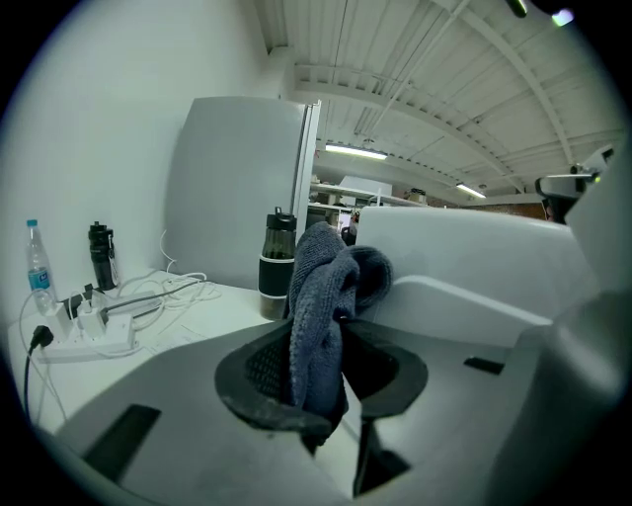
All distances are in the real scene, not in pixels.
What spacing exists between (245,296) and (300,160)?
0.510 meters

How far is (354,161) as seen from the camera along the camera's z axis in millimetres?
3284

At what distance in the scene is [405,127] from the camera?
1.933 metres

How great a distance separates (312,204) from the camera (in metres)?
3.093

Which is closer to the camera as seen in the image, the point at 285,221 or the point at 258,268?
the point at 285,221

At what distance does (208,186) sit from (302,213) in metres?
0.365

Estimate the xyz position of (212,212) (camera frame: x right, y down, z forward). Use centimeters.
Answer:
(-37.7, -12.2, 47.2)

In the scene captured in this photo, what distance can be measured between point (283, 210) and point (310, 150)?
9.93 inches

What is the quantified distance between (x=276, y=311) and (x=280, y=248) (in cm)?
15.2

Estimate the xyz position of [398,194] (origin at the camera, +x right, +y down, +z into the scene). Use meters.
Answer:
(2.237, -1.434, 3.662)

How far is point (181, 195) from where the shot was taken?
43.1 cm

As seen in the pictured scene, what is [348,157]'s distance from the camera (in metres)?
3.267

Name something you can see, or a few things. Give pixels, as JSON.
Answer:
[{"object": "microwave", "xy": [473, 257]}, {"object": "cloth", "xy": [322, 297]}]

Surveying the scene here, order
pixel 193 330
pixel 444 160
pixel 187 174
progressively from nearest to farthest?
1. pixel 193 330
2. pixel 187 174
3. pixel 444 160

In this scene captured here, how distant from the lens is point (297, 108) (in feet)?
1.523

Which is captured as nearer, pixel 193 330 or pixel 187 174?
pixel 193 330

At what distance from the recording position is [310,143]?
0.500m

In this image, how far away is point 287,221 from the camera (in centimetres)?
31.9
